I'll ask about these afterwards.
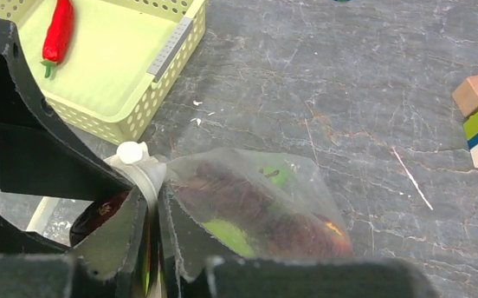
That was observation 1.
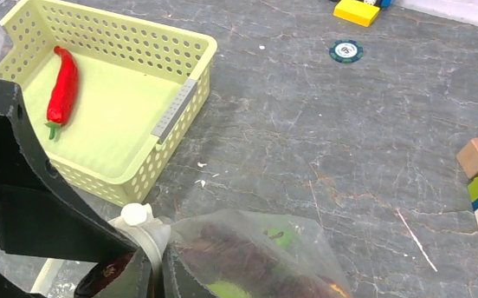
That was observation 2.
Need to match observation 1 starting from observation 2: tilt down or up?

down

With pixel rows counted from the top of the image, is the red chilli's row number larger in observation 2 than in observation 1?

yes

